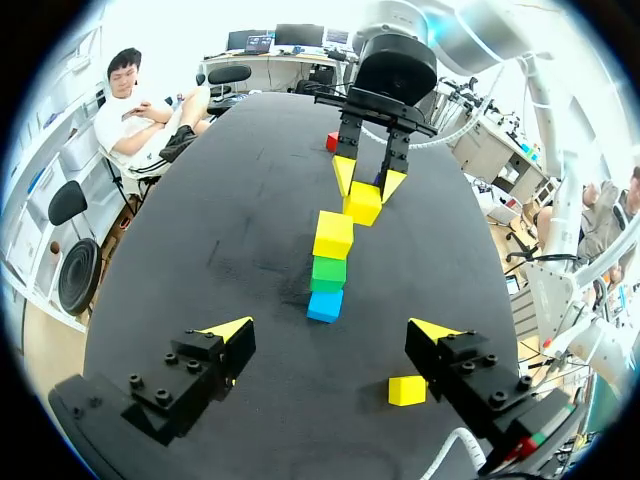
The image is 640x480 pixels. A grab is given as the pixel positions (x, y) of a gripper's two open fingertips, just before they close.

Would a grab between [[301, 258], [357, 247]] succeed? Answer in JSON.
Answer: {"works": true}

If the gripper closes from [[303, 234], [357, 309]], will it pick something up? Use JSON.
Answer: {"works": true}

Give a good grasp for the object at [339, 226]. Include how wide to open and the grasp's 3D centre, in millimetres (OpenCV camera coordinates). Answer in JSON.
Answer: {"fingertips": [[300, 257], [356, 264]], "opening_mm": 53, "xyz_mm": [-1, 16, 194]}

